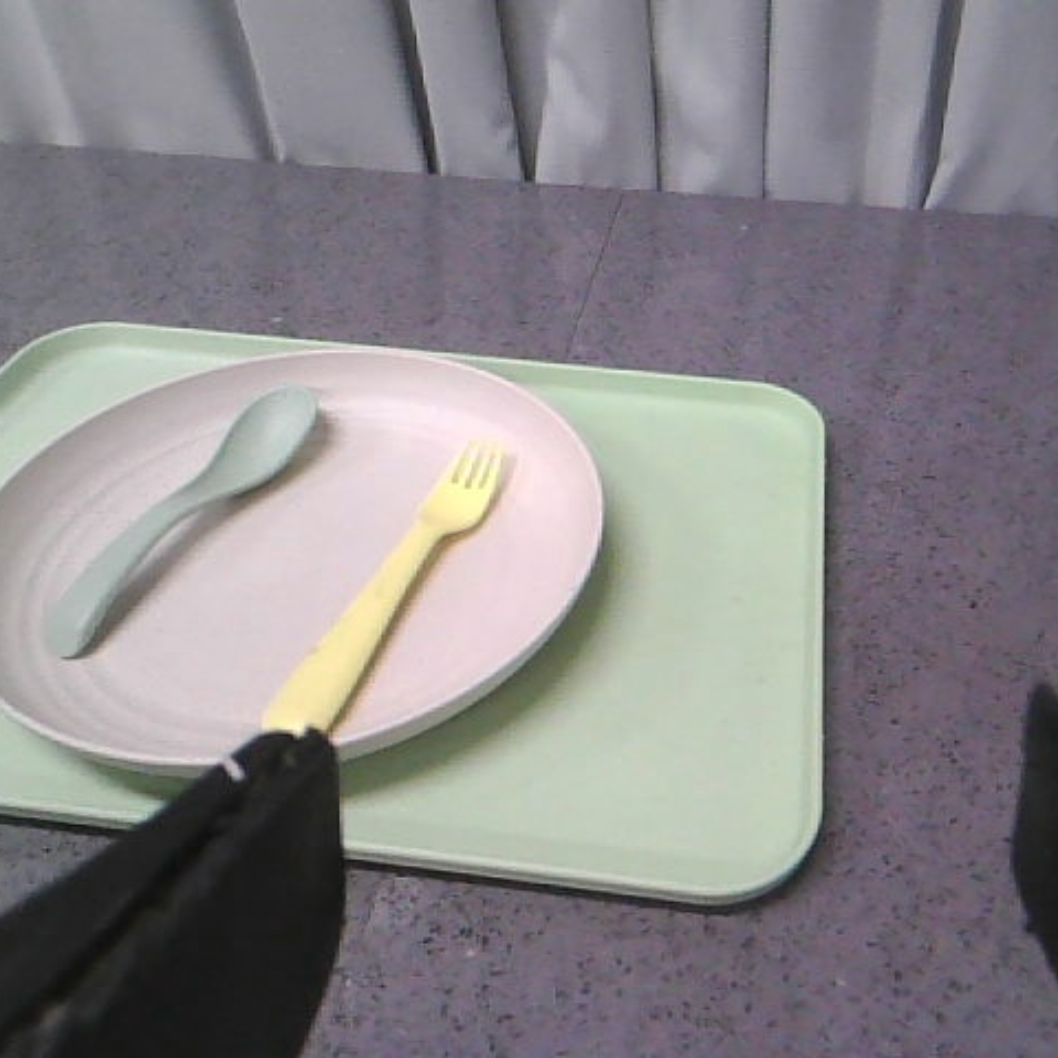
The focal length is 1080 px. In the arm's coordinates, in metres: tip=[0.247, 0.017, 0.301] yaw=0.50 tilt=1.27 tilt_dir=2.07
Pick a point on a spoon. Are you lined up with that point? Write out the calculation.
Spoon: pixel (267, 430)
Going straight down, the gripper lands: below the picture
Offset right in the picture ≈ -0.168 m
Offset up in the picture ≈ 0.310 m
Picture right, in the arm's axes = (cos(yaw), sin(yaw)) = (cos(0.50), sin(0.50)) = (0.878, 0.479)
Picture up, in the arm's axes = (-sin(yaw), cos(yaw)) = (-0.479, 0.878)
Move = offset right · picture right + offset up · picture up = -0.168 · (0.878, 0.479) + 0.310 · (-0.479, 0.878) = (-0.296, 0.192) m
New position = tip + move = (0.247, 0.017) + (-0.296, 0.192) = (-0.049, 0.209) m
Length of the move = √((-0.296)² + 0.192²) = 0.353 m
Lined up (within 0.02 m)? 0.353 ≥ 0.02, so no
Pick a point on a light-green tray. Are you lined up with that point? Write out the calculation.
Light-green tray: pixel (644, 761)
Going straight down, the gripper lands: below the picture
Offset right in the picture ≈ -0.009 m
Offset up in the picture ≈ 0.155 m
Picture right, in the arm's axes = (cos(yaw), sin(yaw)) = (cos(0.50), sin(0.50)) = (0.878, 0.479)
Picture up, in the arm's axes = (-sin(yaw), cos(yaw)) = (-0.479, 0.878)
Move = offset right · picture right + offset up · picture up = -0.009 · (0.878, 0.479) + 0.155 · (-0.479, 0.878) = (-0.082, 0.132) m
New position = tip + move = (0.247, 0.017) + (-0.082, 0.132) = (0.165, 0.149) m
Length of the move = √((-0.082)² + 0.132²) = 0.155 m
Lined up (within 0.02 m)? 0.155 ≥ 0.02, so no
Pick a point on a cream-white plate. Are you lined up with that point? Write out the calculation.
Cream-white plate: pixel (247, 583)
Going straight down, the gripper lands: below the picture
Offset right in the picture ≈ -0.159 m
Offset up in the picture ≈ 0.235 m
Picture right, in the arm's axes = (cos(yaw), sin(yaw)) = (cos(0.50), sin(0.50)) = (0.878, 0.479)
Picture up, in the arm's axes = (-sin(yaw), cos(yaw)) = (-0.479, 0.878)
Move = offset right · picture right + offset up · picture up = -0.159 · (0.878, 0.479) + 0.235 · (-0.479, 0.878) = (-0.252, 0.130) m
New position = tip + move = (0.247, 0.017) + (-0.252, 0.130) = (-0.005, 0.147) m
Length of the move = √((-0.252)² + 0.130²) = 0.284 m
Lined up (within 0.02 m)? 0.284 ≥ 0.02, so no
